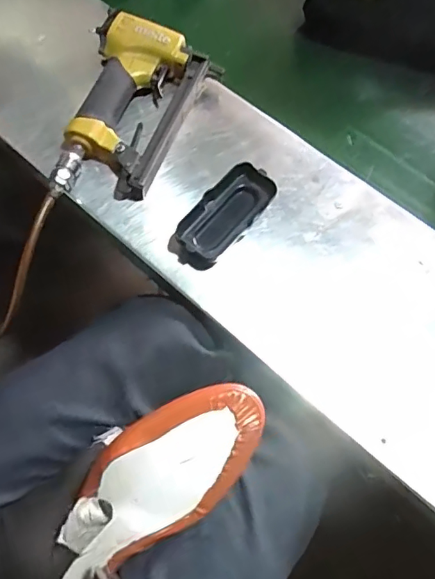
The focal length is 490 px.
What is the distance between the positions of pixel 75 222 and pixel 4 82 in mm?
391

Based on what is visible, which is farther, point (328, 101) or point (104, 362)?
point (328, 101)

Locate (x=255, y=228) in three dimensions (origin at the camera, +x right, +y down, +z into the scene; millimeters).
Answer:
(38, -62, 490)

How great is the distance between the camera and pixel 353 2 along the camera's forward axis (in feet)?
1.905

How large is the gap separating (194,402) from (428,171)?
0.393m

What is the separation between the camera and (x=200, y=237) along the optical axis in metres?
0.488

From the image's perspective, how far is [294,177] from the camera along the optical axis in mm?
516

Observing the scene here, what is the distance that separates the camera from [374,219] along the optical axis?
50.5 centimetres

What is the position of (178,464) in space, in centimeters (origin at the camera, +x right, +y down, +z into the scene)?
(-3.1, 13.4, 38.8)

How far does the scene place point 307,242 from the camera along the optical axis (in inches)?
19.43

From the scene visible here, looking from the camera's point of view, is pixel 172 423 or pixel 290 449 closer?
pixel 172 423

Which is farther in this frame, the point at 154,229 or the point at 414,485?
the point at 154,229

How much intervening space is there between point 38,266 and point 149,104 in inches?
24.17

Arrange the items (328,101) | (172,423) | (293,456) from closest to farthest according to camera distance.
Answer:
(172,423), (293,456), (328,101)

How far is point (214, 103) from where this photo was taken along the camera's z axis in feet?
1.836

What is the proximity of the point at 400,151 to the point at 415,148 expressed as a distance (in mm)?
23

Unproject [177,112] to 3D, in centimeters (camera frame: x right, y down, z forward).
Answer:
(-4.3, -18.9, 50.6)

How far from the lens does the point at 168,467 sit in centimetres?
38.8

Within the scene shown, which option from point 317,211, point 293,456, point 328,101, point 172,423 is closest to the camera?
point 172,423

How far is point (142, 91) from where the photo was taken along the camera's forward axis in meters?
0.529

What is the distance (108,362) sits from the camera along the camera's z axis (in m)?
0.446

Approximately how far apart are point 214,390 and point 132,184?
21.7 centimetres

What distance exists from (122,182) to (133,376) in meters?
0.191
